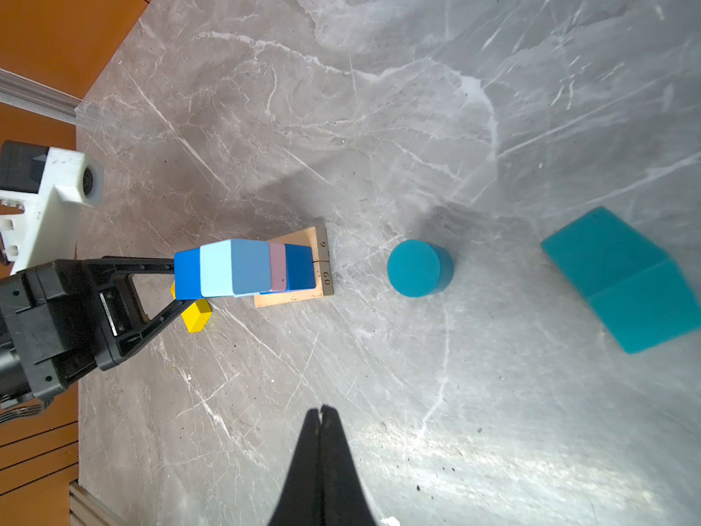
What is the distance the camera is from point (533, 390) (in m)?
0.165

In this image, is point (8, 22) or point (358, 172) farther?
point (8, 22)

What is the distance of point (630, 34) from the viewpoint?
0.148 m

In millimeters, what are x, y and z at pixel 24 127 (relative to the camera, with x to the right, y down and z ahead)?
(-659, -256, 525)

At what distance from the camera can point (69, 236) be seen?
19.2cm

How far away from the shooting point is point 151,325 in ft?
0.632

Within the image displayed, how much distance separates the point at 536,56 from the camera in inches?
6.53

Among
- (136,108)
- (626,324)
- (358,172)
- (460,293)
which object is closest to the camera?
(626,324)

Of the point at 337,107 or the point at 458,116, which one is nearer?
the point at 458,116

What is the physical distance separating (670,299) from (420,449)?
0.466 ft

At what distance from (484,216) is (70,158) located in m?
0.264

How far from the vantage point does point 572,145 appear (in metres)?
0.158

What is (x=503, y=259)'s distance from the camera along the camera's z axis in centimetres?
17.3

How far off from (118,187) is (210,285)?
42.6cm

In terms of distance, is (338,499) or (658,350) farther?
(658,350)

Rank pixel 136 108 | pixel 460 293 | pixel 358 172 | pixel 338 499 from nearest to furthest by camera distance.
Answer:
pixel 338 499, pixel 460 293, pixel 358 172, pixel 136 108

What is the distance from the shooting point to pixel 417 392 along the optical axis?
195 millimetres

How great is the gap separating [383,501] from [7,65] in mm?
880

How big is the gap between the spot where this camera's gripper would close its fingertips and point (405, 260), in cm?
9.7

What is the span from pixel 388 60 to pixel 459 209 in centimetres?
11.3

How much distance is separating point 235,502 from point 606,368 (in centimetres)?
31.7

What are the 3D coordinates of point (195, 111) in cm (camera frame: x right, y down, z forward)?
(-18.7, -17.0, 33.2)

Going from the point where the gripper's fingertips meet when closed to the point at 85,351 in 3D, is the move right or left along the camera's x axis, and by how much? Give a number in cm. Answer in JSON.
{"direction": "left", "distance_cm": 15.6}

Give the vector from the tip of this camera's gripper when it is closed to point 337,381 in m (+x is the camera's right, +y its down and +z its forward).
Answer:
(-0.001, 0.035, 0.130)

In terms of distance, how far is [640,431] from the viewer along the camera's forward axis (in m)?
0.146

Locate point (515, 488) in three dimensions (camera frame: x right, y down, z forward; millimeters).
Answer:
(86, 111, 168)

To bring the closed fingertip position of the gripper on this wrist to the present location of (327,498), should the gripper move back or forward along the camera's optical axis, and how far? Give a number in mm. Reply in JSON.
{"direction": "back", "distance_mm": 32}
